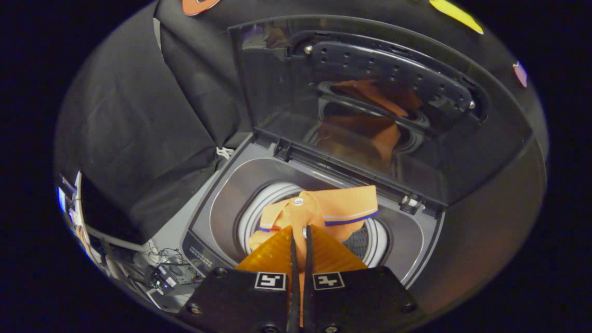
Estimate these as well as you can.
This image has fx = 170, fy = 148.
**Next: the washing machine near (210, 216) or the surface at (177, 113), which is closer to the camera?**
The washing machine near (210, 216).

**Next: the surface at (338, 279) or the surface at (249, 219), which is closer to the camera?**
The surface at (338, 279).

**Next: the surface at (228, 119) or the surface at (321, 263), which is closer to the camera?**
The surface at (321, 263).

**Next: the surface at (291, 242) or the surface at (301, 164), which is closer to the camera?**
The surface at (291, 242).

**Roughly how far is the surface at (301, 164) from the washing machine near (210, 216) in the actual scene? No need to be exact.**
Around 17 centimeters.

**Please determine how far apart the surface at (249, 219) and the surface at (321, 263) are. No need to be exact.**
Around 21 centimeters.

**distance the surface at (177, 113) and the surface at (228, 119)
No need to be exact.**
Around 29 centimeters.

**Determine the distance from the surface at (338, 279) to the surface at (291, 242). No need to be exact.**
Around 6 centimeters.

